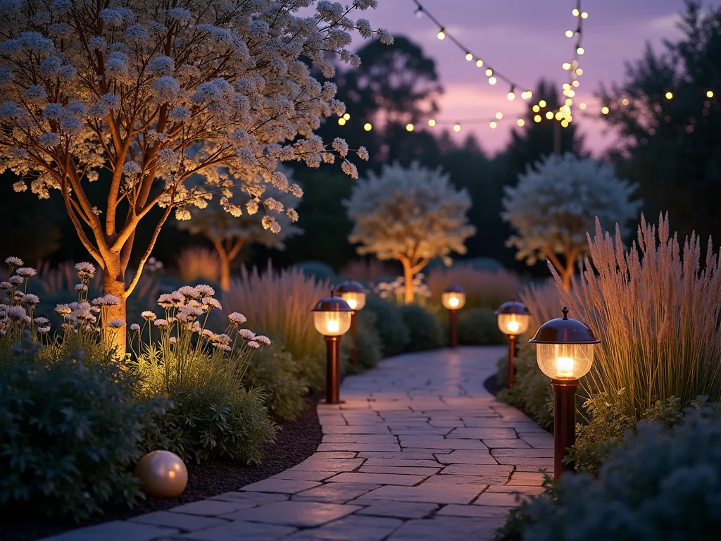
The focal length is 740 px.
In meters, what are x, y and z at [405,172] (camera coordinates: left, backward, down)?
(-1.20, -19.75, -2.61)

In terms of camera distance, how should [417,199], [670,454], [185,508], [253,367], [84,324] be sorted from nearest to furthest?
[670,454] < [185,508] < [84,324] < [253,367] < [417,199]

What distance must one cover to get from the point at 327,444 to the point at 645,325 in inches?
98.7

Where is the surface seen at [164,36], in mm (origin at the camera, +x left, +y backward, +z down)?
(1354, -5098, -1617)

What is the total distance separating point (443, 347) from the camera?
568 inches

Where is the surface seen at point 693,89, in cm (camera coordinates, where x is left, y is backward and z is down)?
(-789, -1747, -429)

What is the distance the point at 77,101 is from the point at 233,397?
92.5 inches

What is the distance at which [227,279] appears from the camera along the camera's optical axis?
1711 centimetres

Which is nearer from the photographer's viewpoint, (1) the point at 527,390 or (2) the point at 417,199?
(1) the point at 527,390

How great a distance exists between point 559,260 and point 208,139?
2491cm

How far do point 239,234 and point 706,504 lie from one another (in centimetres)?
1605

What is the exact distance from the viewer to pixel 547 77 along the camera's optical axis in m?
33.1

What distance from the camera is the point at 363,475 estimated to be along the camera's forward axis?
4.55m

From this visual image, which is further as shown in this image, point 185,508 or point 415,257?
point 415,257

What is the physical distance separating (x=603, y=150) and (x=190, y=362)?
30955mm

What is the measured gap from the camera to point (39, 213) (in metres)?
16.4

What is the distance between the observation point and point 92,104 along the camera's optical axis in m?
5.38

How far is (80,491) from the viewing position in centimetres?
342

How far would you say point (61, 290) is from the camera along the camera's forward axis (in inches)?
337

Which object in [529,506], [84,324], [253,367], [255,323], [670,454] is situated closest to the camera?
[670,454]

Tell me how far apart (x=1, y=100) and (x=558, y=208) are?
14457 mm

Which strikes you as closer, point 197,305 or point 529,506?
point 529,506

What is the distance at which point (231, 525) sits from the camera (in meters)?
3.42
